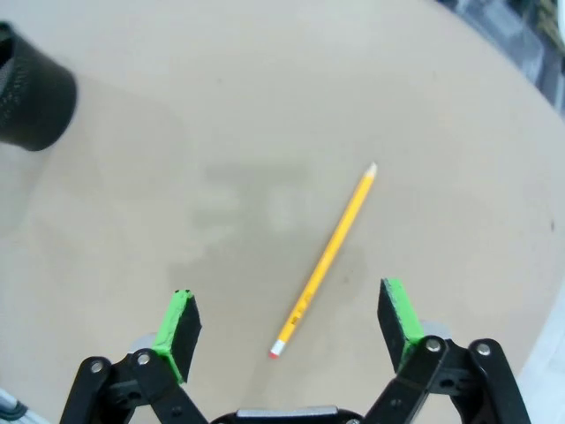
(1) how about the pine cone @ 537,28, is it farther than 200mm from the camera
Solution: Not found.
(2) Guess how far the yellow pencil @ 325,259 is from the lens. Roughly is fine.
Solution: 258mm.
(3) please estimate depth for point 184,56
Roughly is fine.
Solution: 234mm.
